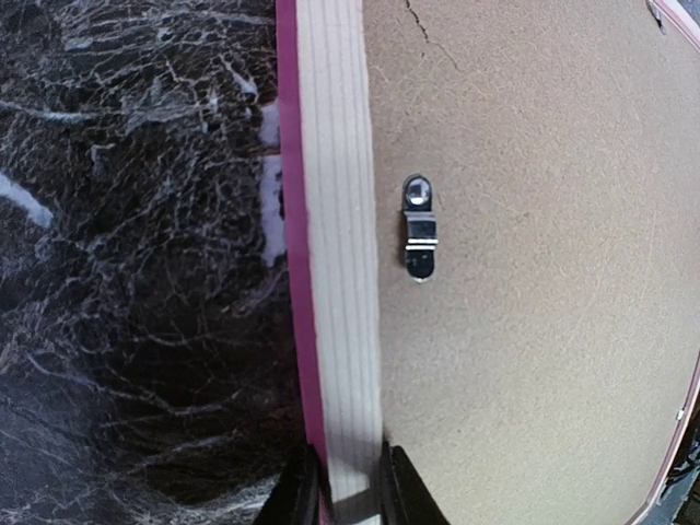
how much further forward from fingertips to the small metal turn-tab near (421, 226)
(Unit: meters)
0.024 m
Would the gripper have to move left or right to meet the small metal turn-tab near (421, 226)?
Right
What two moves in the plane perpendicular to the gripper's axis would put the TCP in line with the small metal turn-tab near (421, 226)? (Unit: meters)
Right: 0.017 m, then up: 0.058 m
